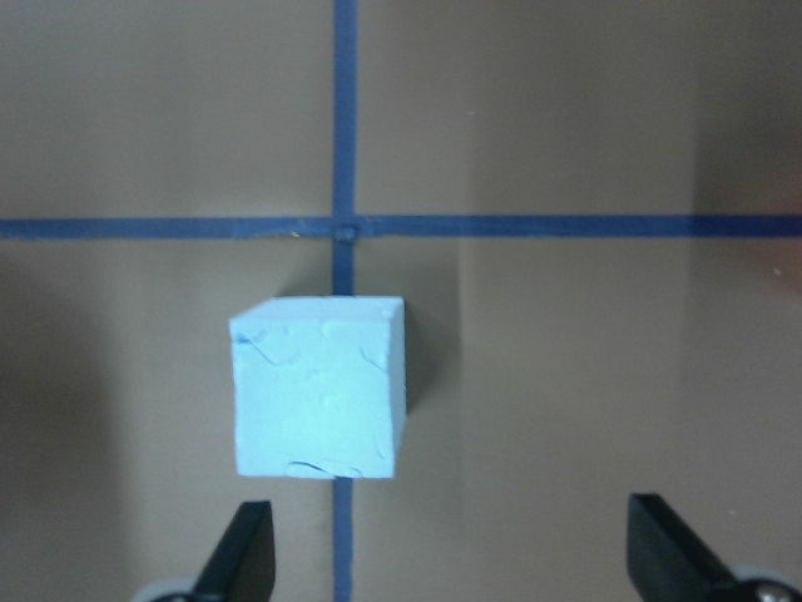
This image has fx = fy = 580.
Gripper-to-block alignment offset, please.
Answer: Left by 0.043 m, up by 0.032 m
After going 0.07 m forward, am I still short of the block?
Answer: No
